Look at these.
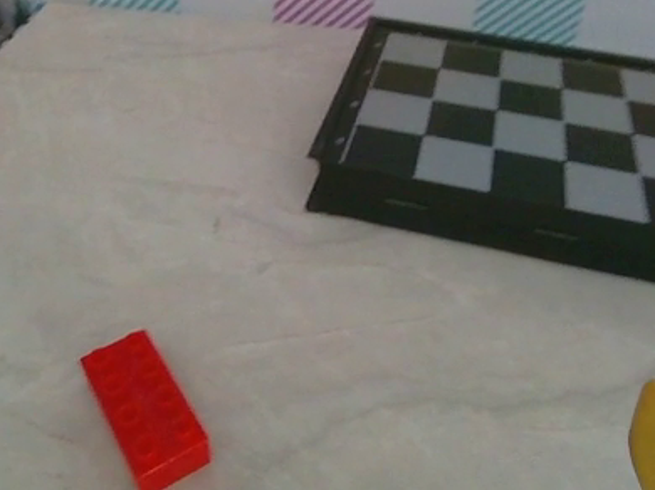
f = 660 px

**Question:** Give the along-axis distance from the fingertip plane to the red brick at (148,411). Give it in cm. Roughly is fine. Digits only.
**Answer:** 13

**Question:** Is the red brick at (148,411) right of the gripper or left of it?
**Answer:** left

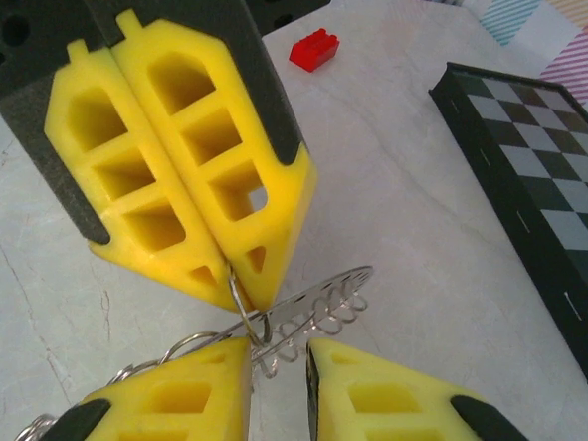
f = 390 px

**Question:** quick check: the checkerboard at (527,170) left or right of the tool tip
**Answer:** right

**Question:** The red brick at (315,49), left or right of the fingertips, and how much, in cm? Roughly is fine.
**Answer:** 4 right

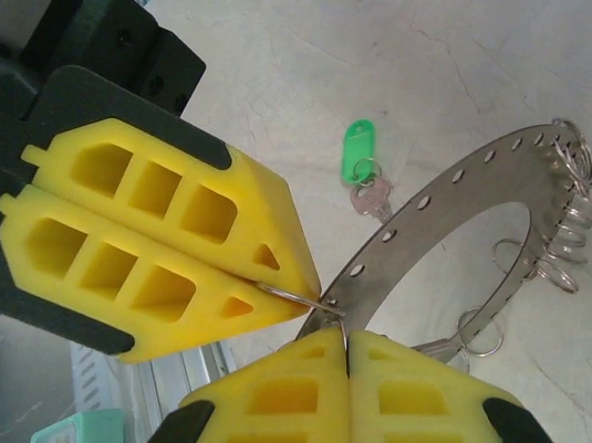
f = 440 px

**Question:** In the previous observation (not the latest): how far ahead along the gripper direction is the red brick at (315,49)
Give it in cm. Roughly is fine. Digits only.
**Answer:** 41

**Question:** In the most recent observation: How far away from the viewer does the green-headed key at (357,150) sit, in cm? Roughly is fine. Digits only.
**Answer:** 28

